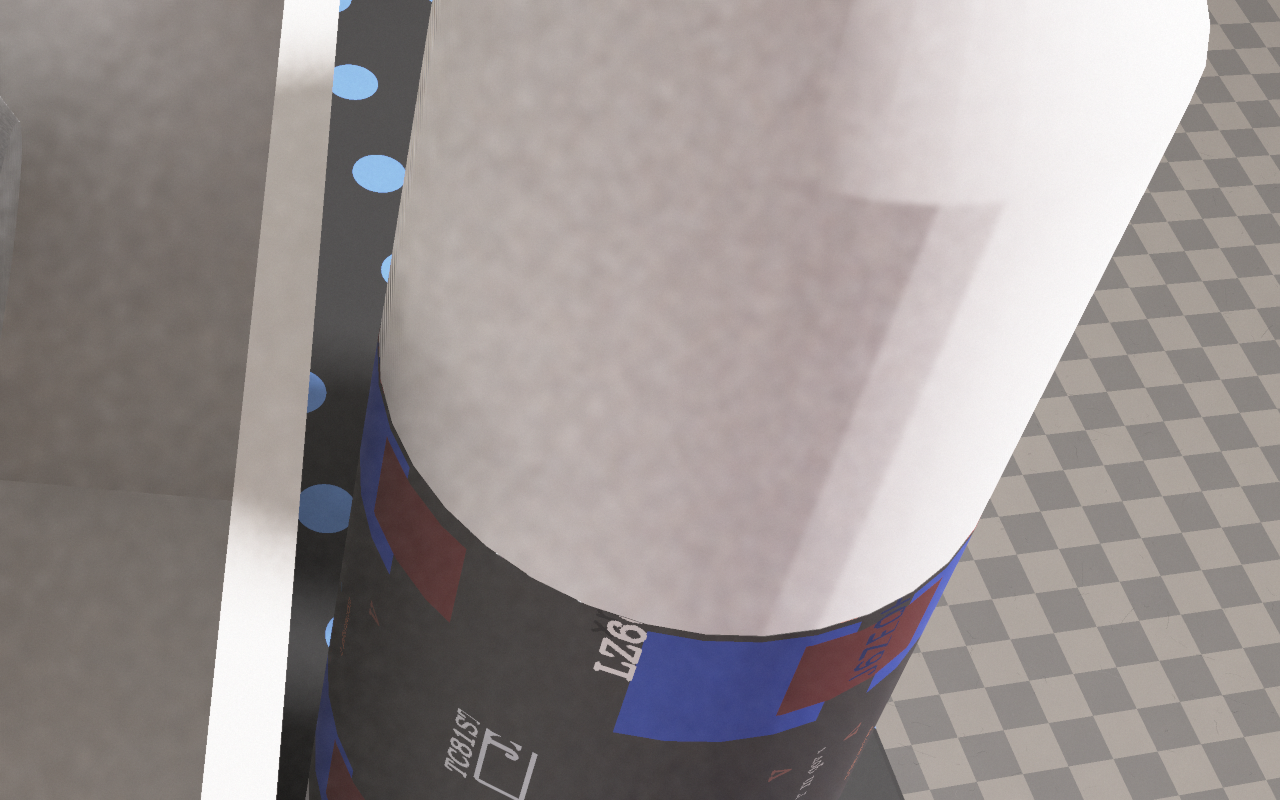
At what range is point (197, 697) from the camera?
17.22 inches

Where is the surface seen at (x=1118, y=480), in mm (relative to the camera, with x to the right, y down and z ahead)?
(335, 56, 1559)

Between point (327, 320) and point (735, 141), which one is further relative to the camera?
point (327, 320)

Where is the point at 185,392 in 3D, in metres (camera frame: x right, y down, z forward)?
(-0.090, -0.001, 0.443)

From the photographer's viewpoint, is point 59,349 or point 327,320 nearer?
point 59,349

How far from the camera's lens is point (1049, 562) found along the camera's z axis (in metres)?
1.497

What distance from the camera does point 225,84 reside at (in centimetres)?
38.3

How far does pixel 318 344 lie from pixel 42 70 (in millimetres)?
138

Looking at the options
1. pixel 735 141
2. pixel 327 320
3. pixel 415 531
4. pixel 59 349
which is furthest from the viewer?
pixel 327 320

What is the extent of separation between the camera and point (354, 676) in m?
0.336

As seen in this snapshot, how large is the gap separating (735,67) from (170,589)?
0.866ft

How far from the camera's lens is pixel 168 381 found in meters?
0.440

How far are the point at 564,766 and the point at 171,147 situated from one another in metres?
0.147

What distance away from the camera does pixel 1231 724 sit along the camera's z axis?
56.62 inches

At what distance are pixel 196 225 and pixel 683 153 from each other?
0.202 m

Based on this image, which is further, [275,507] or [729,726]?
[729,726]

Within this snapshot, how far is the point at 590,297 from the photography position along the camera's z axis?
24.5 cm

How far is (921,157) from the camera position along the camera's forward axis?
22.4 cm

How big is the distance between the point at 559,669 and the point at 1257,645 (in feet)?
4.173

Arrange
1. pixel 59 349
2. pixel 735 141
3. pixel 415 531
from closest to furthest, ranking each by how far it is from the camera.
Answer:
pixel 735 141 → pixel 415 531 → pixel 59 349

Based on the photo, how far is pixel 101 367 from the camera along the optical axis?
43.7 cm

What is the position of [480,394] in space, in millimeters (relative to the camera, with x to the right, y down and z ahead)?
(-19, -1, 268)

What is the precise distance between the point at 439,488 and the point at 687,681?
0.134 ft
